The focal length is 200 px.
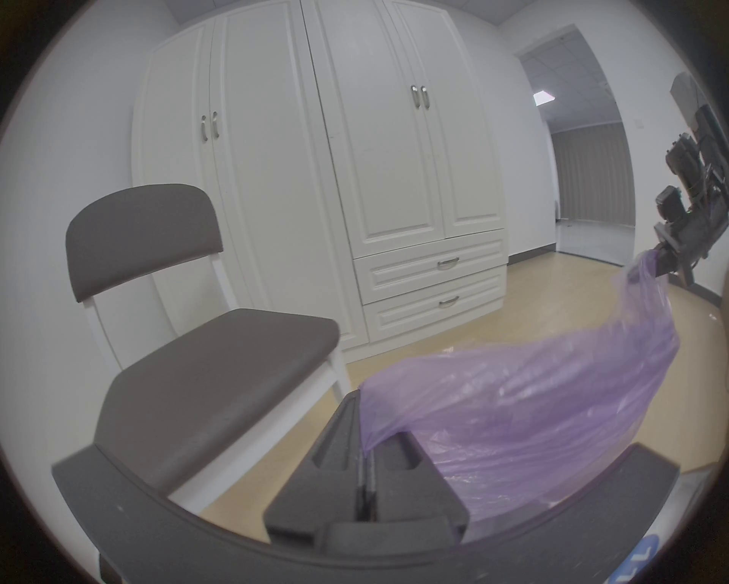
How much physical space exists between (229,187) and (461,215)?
2.944 feet

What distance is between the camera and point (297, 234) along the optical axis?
641 mm

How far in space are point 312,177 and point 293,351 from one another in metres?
0.597

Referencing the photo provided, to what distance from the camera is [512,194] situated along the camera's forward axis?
1382 millimetres

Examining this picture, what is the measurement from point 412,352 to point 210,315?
33.55 inches

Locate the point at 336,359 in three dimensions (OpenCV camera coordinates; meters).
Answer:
(-0.041, 0.102, 0.293)

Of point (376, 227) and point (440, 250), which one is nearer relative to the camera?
point (376, 227)

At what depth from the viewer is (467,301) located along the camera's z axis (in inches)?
35.22

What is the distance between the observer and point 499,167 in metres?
0.722

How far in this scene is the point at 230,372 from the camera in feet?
0.636

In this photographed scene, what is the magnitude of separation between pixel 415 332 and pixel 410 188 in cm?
62.0

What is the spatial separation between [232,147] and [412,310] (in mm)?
931

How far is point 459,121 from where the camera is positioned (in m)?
0.625

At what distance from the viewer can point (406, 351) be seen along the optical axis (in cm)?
85.4

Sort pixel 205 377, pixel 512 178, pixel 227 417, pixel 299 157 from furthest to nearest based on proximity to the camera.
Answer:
pixel 512 178 > pixel 299 157 > pixel 205 377 > pixel 227 417

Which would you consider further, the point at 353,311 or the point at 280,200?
the point at 353,311

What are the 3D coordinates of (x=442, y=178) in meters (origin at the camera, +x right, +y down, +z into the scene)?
(0.318, -0.458, 0.692)

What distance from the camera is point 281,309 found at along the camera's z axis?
0.705m

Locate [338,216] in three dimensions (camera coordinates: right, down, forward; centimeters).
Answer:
(-8.9, -26.4, 65.3)

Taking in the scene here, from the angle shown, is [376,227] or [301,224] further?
[376,227]

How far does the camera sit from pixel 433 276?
2.625 ft

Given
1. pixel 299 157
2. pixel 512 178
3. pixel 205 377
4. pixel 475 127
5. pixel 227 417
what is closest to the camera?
pixel 227 417

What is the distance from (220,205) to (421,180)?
73.2cm
